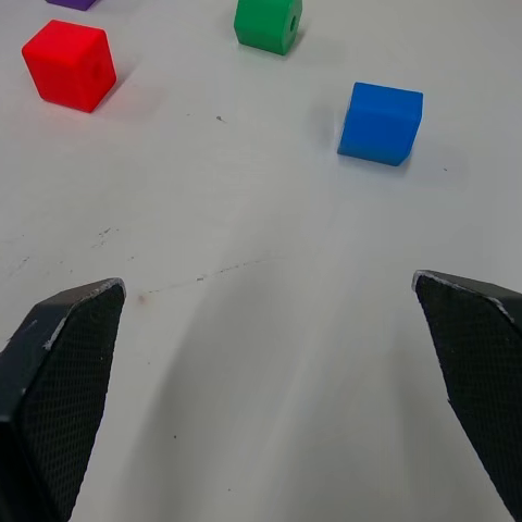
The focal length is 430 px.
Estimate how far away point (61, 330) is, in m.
0.07
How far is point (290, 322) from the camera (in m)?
0.15
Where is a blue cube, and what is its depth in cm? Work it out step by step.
Location: (381, 121)
Endpoints: (373, 161), (389, 87)
Apparent size = √((389 - 373)² + (161 - 87)²) = 76 px
Physical size ≈ 3.0 cm
Distance from the camera = focal length × physical size / apparent size = 430 × 3.0 / 76 = 17.0 cm
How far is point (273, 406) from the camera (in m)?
0.13
